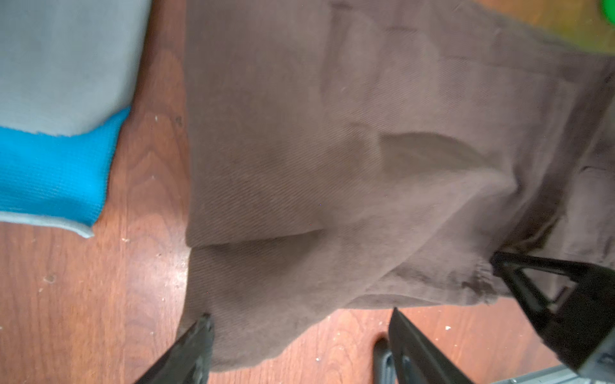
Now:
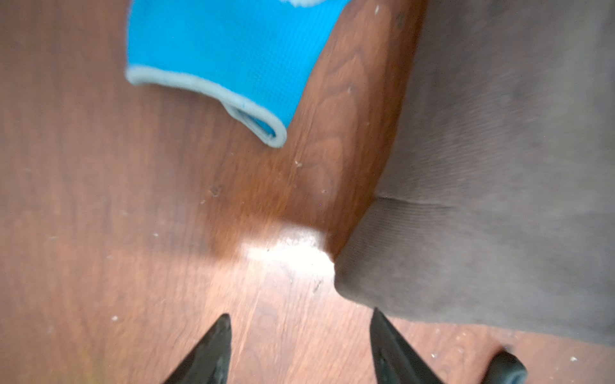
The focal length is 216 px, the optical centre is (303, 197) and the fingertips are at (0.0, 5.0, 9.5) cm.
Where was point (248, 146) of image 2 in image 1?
[72, 237]
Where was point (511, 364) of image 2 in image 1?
[384, 349]
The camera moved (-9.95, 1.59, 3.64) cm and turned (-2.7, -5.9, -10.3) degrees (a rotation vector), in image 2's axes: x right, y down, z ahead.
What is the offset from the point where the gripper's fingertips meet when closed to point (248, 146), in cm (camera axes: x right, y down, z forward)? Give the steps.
Same point in image 1: (72, 237)
Lens distortion: small
Corrected for the turn = (72, 237) rotated by (2.7, 5.9, 10.3) degrees = (113, 187)
Parallax in x = 113 - 248 = -135 px
Pixels from centre = 113 - 303 = -190 px
Depth = (focal length * move right - pixels from centre * move ahead) / parallax = (216 * (-9.95) - (-190) * 3.64) / (-135) = (-2149.2 - (-691.6)) / (-135) = -1457.6 / (-135) = 10.8 cm
Right of the camera ≈ -2.8 cm
Down from the camera ≈ -2.4 cm
From the fingertips = (right, down, depth) - fingertips = (-2.8, -2.4, 10.8) - (0.0, 5.0, 9.5) = (-2.8, -7.4, 1.3) cm
Between the fingers? no
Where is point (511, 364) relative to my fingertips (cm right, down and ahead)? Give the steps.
Same point in image 1: (384, 349)
Lens distortion: small
Corrected for the turn = (384, 349) rotated by (2.7, 5.9, 10.3) degrees = (379, 354)
Parallax in x = 379 - 511 = -132 px
Pixels from centre = 379 - 303 = 76 px
Depth = (focal length * move right - pixels from centre * move ahead) / parallax = (216 * (-9.95) - 76 * 3.64) / (-132) = (-2149.2 - 276.64) / (-132) = -2425.84 / (-132) = 18.4 cm
Right of the camera ≈ 17.9 cm
Down from the camera ≈ 13.5 cm
From the fingertips = (right, down, depth) - fingertips = (17.9, 13.5, 18.4) - (0.0, 5.0, 9.5) = (17.9, 8.5, 8.9) cm
Between the fingers? no
